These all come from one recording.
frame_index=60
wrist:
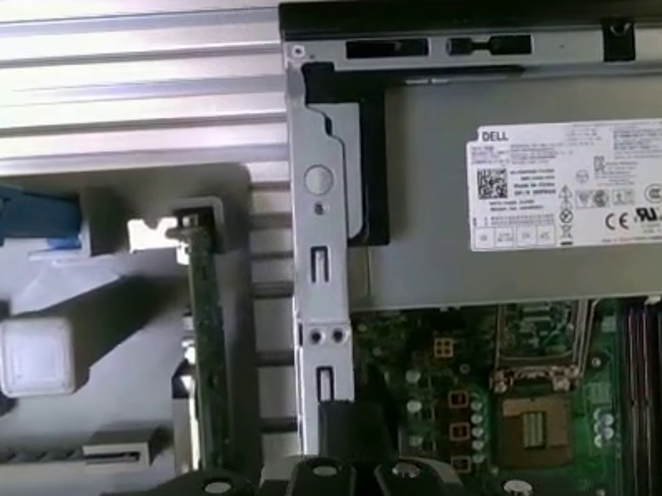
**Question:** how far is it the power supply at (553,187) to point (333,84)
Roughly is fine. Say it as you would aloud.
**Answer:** eight centimetres

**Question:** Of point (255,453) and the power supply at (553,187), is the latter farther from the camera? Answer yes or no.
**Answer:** no

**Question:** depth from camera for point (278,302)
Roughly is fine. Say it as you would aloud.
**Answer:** thirty-eight centimetres

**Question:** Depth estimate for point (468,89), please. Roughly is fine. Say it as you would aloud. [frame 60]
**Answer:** twenty-two centimetres

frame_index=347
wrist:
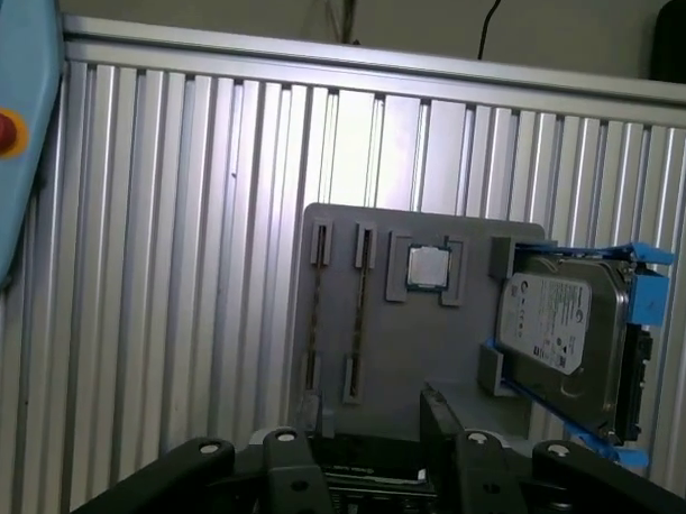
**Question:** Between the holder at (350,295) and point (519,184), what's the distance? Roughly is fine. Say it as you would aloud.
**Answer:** seventeen centimetres

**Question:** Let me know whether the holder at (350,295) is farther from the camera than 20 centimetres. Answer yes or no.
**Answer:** yes

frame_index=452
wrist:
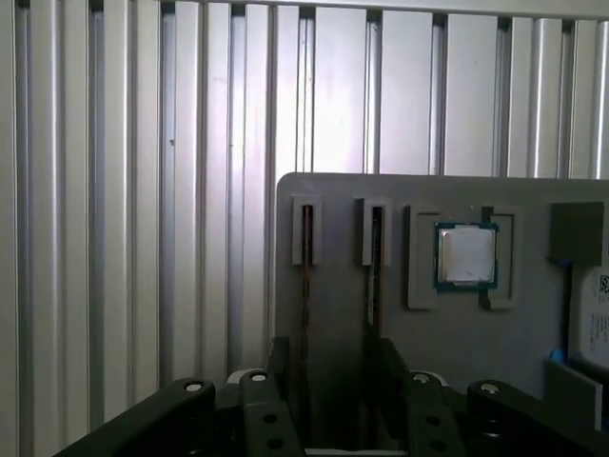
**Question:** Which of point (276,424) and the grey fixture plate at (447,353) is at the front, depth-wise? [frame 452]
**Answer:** point (276,424)

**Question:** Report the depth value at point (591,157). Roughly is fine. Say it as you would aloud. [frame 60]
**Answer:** twenty-three centimetres

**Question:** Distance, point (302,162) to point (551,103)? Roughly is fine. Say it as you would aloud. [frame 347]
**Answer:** twenty-two centimetres

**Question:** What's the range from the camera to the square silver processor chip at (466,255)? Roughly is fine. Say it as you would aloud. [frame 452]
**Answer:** twenty-one centimetres

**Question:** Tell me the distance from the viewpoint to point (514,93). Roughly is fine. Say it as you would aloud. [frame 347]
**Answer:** thirty-eight centimetres

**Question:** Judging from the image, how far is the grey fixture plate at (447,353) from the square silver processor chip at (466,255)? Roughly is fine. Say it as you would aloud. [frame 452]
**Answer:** six centimetres

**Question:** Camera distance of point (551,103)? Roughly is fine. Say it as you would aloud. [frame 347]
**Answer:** thirty-eight centimetres

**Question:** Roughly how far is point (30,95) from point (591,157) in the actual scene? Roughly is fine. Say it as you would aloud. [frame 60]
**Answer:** thirty centimetres

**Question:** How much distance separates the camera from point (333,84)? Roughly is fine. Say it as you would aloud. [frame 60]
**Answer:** twenty-one centimetres

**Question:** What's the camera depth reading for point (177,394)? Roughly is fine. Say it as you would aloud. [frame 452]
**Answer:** ten centimetres

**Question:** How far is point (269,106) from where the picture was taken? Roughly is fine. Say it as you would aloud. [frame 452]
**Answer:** twenty-two centimetres

